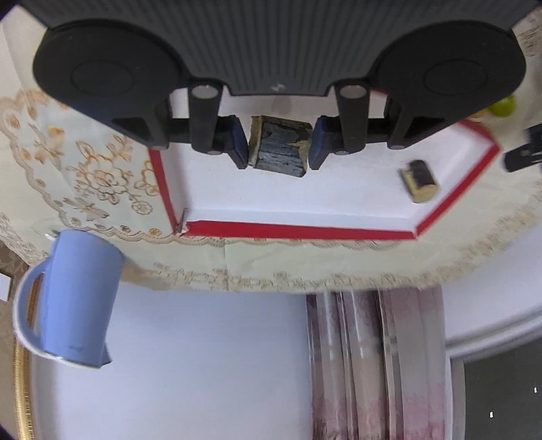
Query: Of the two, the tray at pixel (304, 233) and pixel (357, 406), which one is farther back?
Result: Pixel (357, 406)
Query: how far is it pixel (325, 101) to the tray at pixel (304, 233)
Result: Around 161 millimetres
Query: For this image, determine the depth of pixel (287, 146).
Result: Around 121 millimetres
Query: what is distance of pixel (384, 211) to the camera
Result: Around 313 millimetres
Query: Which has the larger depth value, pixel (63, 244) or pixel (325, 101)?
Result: Pixel (63, 244)
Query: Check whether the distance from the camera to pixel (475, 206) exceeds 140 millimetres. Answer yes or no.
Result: Yes
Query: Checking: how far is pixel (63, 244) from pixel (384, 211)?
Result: Around 520 millimetres
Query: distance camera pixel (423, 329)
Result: Around 735 millimetres
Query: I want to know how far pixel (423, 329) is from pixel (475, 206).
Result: Around 622 millimetres
